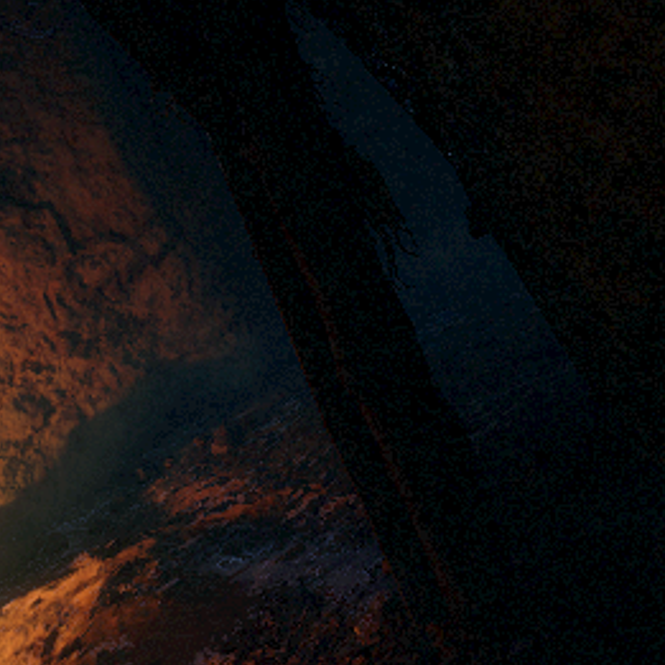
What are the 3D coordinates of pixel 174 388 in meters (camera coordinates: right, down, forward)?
(-1.73, 0.57, 8.79)

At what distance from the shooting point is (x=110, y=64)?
298 inches

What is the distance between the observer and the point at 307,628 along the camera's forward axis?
4.60m

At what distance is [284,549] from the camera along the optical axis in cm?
559

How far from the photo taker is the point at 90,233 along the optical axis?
312 inches

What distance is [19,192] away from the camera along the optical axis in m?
7.46

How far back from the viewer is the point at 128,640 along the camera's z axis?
4.96 metres

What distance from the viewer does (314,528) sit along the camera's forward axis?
5.71 m

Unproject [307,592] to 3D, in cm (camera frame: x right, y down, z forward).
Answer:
(-17, 147, 489)

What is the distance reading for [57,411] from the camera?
792cm

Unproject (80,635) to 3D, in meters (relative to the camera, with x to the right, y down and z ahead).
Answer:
(-1.60, 1.87, 5.25)

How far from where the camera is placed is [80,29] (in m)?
7.00
